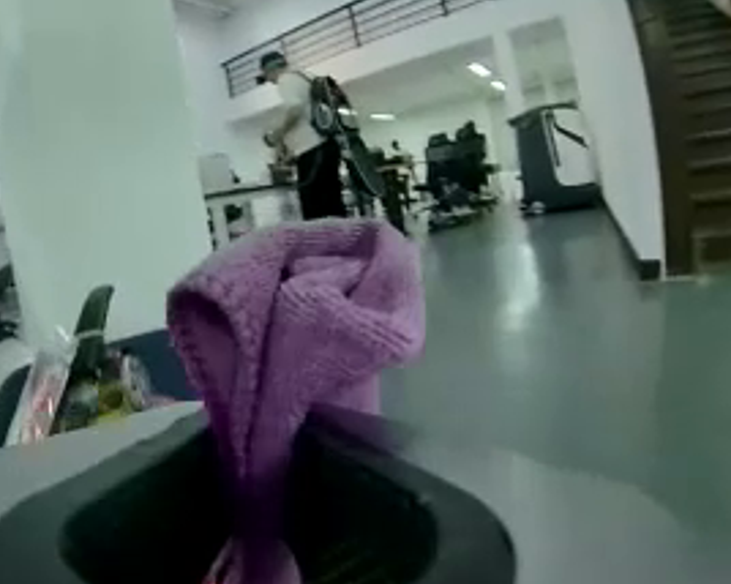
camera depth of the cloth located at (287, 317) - 0.09 m
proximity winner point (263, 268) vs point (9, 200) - Point (263, 268)
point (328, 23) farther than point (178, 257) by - 4.75 m
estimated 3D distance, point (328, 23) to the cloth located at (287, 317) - 6.58 m
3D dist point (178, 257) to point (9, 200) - 0.27 m
